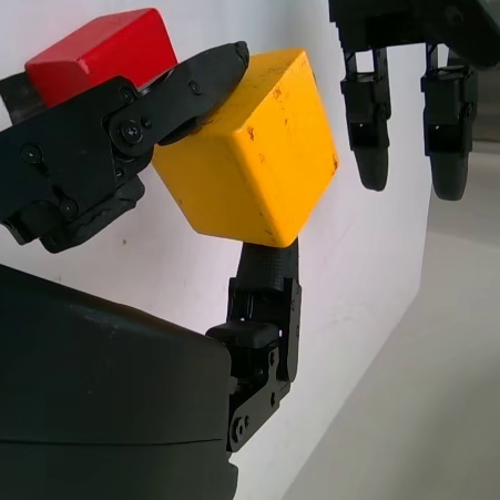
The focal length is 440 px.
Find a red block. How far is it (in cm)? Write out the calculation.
Location: (126, 44)
Edges: (27, 71), (169, 42)
Size in pixels = √((169 − 27)² + (71 − 42)²) = 145 px
True size ≈ 6.5 cm
Distance from the camera = focal length × true size ÷ size in pixels = 440 × 6.5 ÷ 145 = 19.7 cm
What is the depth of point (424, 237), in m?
0.848
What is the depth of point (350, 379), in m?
0.713
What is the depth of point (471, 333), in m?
1.236
